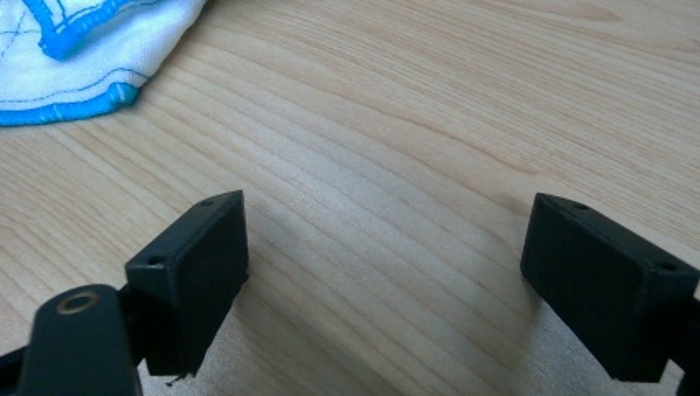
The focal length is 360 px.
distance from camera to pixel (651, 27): 14.8 cm.
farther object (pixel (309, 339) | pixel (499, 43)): Pixel (499, 43).
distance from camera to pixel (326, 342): 9.3 cm.
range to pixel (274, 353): 9.2 cm.
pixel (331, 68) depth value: 13.8 cm.
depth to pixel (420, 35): 14.7 cm.
